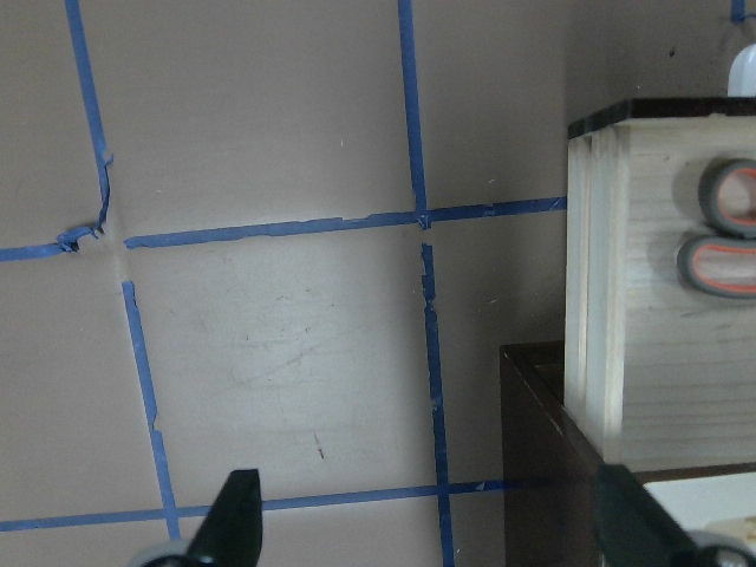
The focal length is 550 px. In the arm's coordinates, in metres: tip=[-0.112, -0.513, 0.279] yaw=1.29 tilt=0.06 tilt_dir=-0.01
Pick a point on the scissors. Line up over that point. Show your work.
Scissors: pixel (717, 265)
Spot straight below the gripper: (393, 297)
Gap right in the image ~ 0.186 m
Gap up in the image ~ 0.038 m
Image right, in the arm's axes = (cos(yaw), sin(yaw)) = (cos(1.29), sin(1.29)) = (0.277, 0.961)
Image up, in the arm's axes = (-sin(yaw), cos(yaw)) = (-0.961, 0.277)
Move = gap right * image right + gap up * image up = 0.186 * (0.277, 0.961) + 0.038 * (-0.961, 0.277) = (0.015, 0.189) m
Target = tip + move = (-0.112, -0.513) + (0.015, 0.189) = (-0.097, -0.324) m
Length of the move = sqrt(0.015**2 + 0.189**2) = 0.190 m
Lined up before the move (within 0.02 m)? 0.190 >= 0.02, so no
